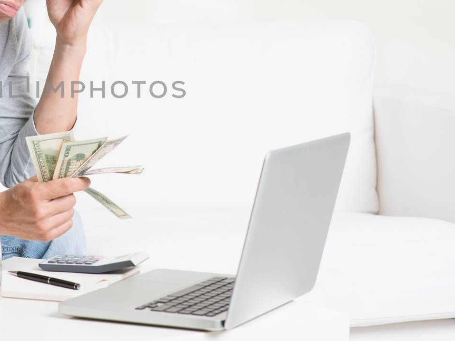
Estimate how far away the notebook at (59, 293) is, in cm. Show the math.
Opposite edges: (2, 262), (138, 272)
True size across the view ≈ 20.1 cm
Size in pixels = √((138 − 2)² + (272 − 262)²) = 136 px
Focal length ≈ 1950 px
Depth = focal length × true size ÷ size in pixels = 1950 × 20.1 ÷ 136 = 288.2 cm
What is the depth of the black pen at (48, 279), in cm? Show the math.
Opposite edges: (9, 271), (80, 287)
True size across the view ≈ 10.8 cm
Size in pixels = √((80 − 9)² + (287 − 271)²) = 73 px
Depth = focal length × true size ÷ size in pixels = 1950 × 10.8 ÷ 73 = 288.5 cm
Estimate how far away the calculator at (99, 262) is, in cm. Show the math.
Opposite edges: (38, 264), (145, 260)
True size across the view ≈ 16.5 cm
Size in pixels = √((145 − 38)² + (264 − 260)²) = 107 px
Depth = focal length × true size ÷ size in pixels = 1950 × 16.5 ÷ 107 = 300.7 cm
